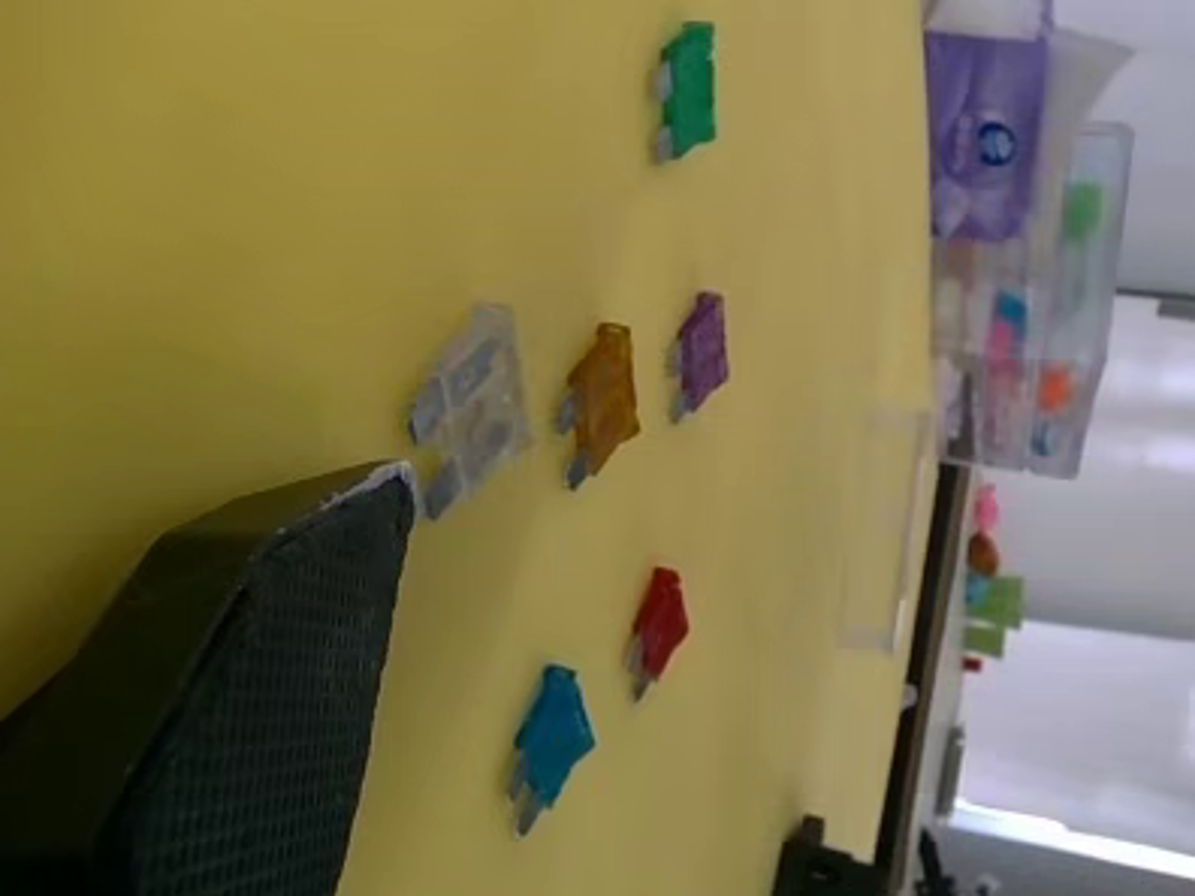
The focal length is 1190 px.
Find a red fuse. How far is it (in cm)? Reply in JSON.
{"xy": [662, 625], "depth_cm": 20.1}
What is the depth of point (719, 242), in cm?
21.4
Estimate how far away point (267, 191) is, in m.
0.087
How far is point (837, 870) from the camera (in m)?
0.369
